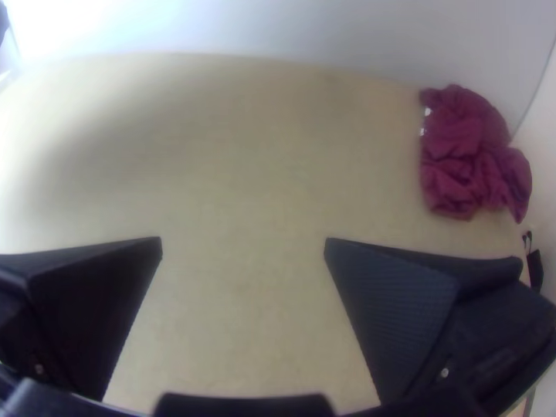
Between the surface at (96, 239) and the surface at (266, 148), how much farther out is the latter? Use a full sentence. Along the optical axis, the surface at (266, 148) is offset behind the surface at (96, 239) by 8 cm.
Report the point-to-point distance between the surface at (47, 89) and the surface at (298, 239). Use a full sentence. The real-world distance between the surface at (47, 89) and the surface at (298, 239) is approximately 61 cm.
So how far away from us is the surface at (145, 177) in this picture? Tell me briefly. The camera depth at the surface at (145, 177) is 26 cm.
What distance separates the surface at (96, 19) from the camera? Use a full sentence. The camera sees the surface at (96, 19) at a depth of 47 cm.
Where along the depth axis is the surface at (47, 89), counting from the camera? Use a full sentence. The image puts the surface at (47, 89) at a depth of 38 cm.
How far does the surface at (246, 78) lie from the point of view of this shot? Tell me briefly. The surface at (246, 78) sits 39 cm from the camera.
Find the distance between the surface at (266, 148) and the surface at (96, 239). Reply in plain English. Straight-line distance, the surface at (266, 148) to the surface at (96, 239): 21 cm.
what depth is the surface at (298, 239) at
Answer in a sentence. The camera's distance to the surface at (298, 239) comes out to 24 cm.
